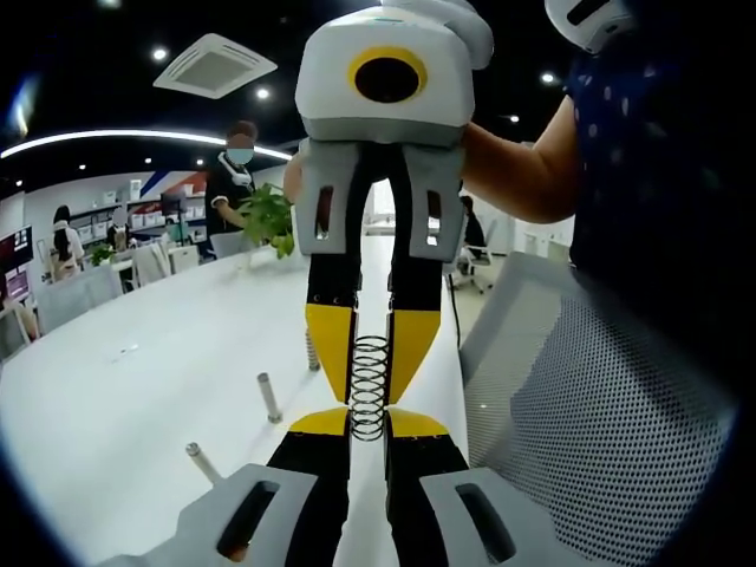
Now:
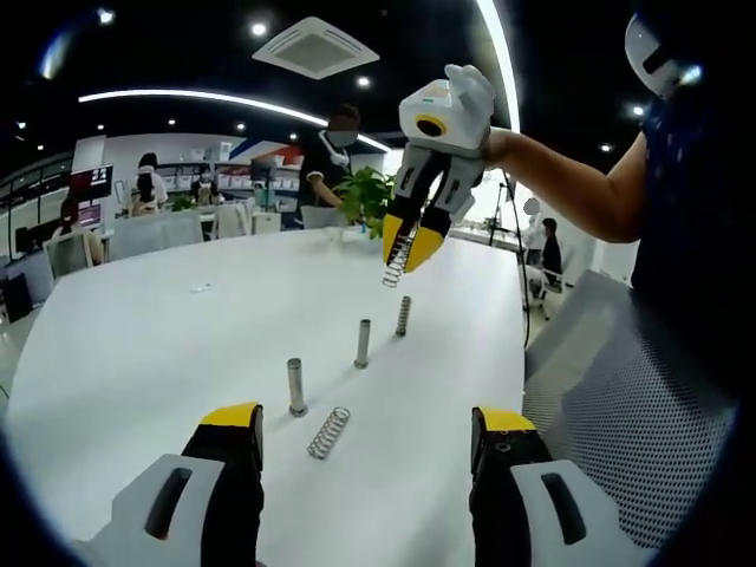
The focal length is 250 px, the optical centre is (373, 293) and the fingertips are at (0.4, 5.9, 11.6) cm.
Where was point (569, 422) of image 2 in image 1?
[522, 430]
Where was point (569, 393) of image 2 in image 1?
[517, 396]
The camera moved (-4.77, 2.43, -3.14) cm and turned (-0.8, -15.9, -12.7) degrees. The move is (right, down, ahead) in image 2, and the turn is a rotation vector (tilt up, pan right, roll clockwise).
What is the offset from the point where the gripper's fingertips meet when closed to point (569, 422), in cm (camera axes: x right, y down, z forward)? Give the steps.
In image 1: (522, 430)
Lens distortion: significant, but it mostly cancels in the depth
With the camera's turn undone = (522, 430) rotated by (0.8, 15.9, 12.7) degrees = (589, 500)
Disparity in y = 500 - 422 = 78 px
Pixels from centre = 500 - 293 = 207 px
Depth = (focal length × move down - pixels from centre × move ahead) / disparity = (250 × 2.43 - 207 × (-3.14)) / 78 = (607.5 - (-649.98)) / 78 = 1257.48 / 78 = 16.1 cm
Right of the camera ≈ 19.1 cm
Down from the camera ≈ 12.5 cm
Offset = (right, down, depth) - fingertips = (19.1, 12.5, 16.1) - (0.4, 5.9, 11.6) = (18.7, 6.6, 4.5) cm
Between the fingers? no
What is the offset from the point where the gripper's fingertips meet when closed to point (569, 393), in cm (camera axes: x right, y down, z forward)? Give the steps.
In image 1: (517, 396)
Lens distortion: too large to triangulate
Depth ≈ 19.2 cm
Right of the camera ≈ 21.3 cm
Down from the camera ≈ 10.9 cm
Offset = (right, down, depth) - fingertips = (21.3, 10.9, 19.2) - (0.4, 5.9, 11.6) = (20.9, 5.0, 7.6) cm
Between the fingers? no
